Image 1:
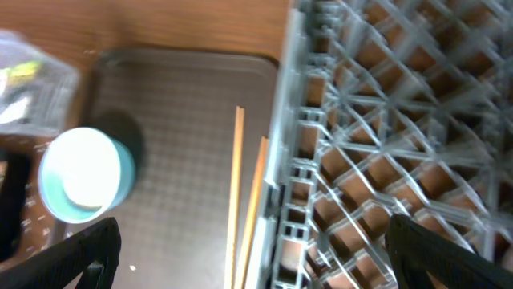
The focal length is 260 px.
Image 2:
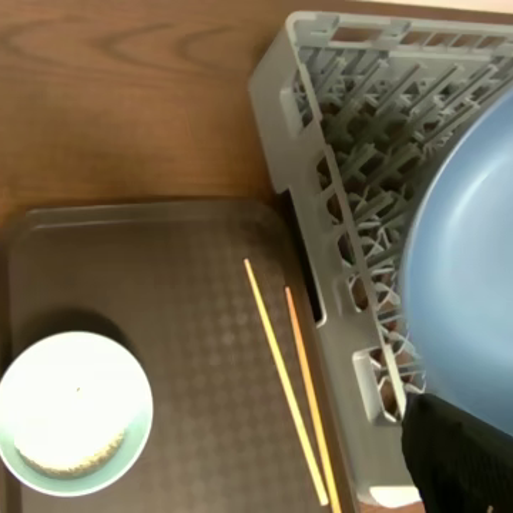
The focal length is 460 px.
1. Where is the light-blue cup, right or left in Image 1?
left
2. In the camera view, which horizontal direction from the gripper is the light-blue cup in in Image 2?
left
